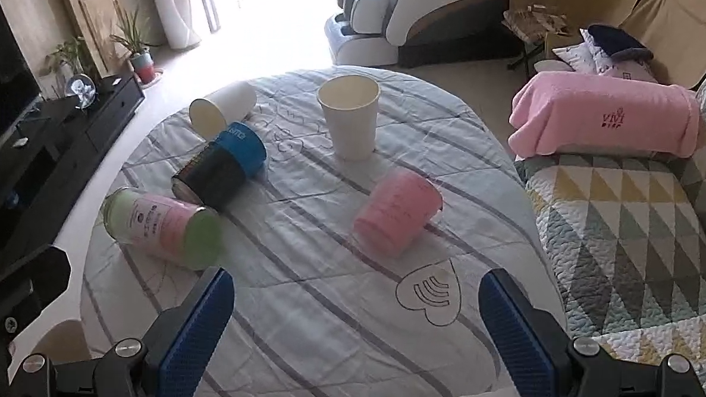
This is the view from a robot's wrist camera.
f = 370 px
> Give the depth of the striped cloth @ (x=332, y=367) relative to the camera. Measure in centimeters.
I'd say 27.8 centimeters.
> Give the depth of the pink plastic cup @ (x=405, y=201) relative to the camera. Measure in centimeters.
I'd say 33.2 centimeters.
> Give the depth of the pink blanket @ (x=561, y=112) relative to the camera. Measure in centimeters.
I'd say 79.7 centimeters.
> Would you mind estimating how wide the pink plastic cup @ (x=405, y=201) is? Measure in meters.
My estimate is 0.057 meters.
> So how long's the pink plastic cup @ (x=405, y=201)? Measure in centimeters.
I'd put the pink plastic cup @ (x=405, y=201) at 8.8 centimeters.
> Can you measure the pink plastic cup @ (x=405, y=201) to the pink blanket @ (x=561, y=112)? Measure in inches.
It comes to 26.9 inches.
